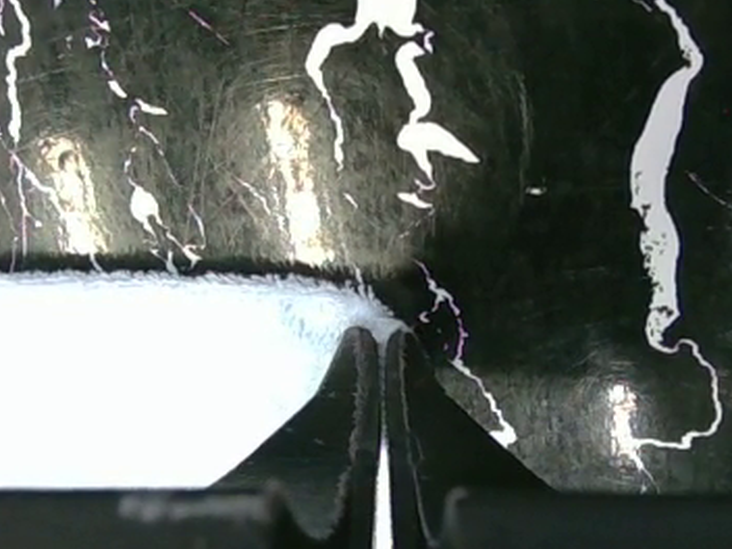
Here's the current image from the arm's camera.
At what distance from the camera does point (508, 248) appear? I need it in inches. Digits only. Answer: 5.5
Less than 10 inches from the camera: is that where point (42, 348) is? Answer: Yes.
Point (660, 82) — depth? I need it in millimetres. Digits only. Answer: 124
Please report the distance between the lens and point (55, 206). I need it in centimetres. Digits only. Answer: 16.1
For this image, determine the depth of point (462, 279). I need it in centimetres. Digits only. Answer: 14.5
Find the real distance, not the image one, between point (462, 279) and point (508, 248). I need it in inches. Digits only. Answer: 0.4
